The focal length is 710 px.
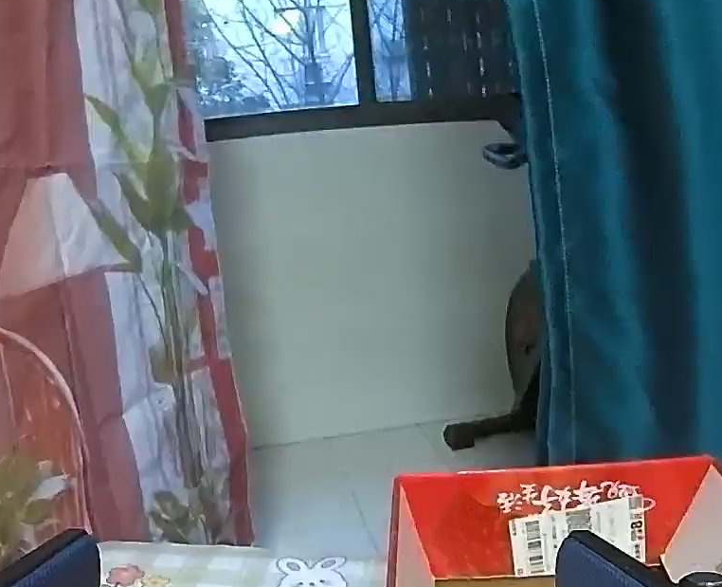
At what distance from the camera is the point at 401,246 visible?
2.207 metres

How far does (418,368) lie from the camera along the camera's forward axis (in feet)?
7.508

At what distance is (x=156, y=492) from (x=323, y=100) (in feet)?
5.266

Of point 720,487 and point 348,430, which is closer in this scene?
point 720,487

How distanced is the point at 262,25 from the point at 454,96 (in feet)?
2.200

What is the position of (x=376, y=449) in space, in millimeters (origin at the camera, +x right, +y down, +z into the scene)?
(50, 487, 2196)

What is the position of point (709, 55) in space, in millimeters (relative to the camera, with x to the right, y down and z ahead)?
(316, -223, 565)

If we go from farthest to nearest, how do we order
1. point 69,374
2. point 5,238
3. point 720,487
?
point 69,374 > point 5,238 > point 720,487

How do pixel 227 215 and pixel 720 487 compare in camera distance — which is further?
pixel 227 215

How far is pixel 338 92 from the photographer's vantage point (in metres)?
2.260

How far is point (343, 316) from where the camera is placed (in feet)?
7.299

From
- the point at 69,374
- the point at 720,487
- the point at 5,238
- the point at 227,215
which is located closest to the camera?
the point at 720,487

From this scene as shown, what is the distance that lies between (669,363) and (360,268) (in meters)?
1.576

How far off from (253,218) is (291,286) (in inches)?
9.50

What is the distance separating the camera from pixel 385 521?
1.763 m

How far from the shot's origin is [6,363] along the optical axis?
63.3 centimetres

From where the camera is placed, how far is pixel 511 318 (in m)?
2.130

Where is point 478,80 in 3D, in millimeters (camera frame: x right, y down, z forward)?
(399, -730, 2321)

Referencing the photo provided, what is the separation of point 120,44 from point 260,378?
1.471 metres

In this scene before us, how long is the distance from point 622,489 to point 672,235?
242 mm

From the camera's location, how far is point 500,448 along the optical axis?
2106 mm

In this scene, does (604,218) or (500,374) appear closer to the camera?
(604,218)

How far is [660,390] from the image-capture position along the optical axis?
0.679 metres
